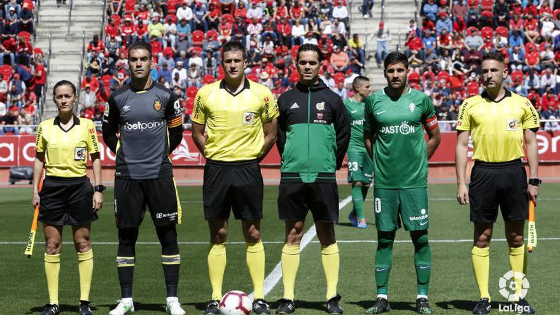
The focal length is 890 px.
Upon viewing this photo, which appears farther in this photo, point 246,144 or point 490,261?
point 490,261

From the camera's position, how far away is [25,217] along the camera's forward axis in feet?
56.9

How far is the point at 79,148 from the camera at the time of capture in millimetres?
8398

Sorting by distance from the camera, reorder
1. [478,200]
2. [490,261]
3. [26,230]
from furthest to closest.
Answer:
[26,230] > [490,261] > [478,200]

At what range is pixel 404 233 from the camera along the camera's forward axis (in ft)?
46.3

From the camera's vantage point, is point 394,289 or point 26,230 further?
point 26,230

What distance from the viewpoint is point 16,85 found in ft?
105

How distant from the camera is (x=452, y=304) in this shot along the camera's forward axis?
8.44 meters

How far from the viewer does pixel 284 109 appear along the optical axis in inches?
330

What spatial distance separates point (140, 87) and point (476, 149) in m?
3.17

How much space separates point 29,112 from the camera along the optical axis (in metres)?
30.7

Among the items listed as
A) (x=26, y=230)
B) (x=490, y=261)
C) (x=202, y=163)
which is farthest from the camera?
(x=202, y=163)

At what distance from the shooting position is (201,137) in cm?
850

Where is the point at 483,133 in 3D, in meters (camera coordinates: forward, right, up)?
(8.14, 1.85, 0.22)

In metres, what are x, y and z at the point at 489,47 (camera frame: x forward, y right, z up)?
(31.56, 7.37, 3.88)

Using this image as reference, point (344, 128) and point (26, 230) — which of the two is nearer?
point (344, 128)

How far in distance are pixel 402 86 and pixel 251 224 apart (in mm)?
1906

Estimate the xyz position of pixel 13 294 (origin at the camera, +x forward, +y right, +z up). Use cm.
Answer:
(927, -276, -142)

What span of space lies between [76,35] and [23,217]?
66.0 ft

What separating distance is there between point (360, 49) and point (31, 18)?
43.3ft

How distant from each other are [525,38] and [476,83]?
4501 mm

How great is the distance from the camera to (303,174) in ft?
27.1

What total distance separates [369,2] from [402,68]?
2683cm
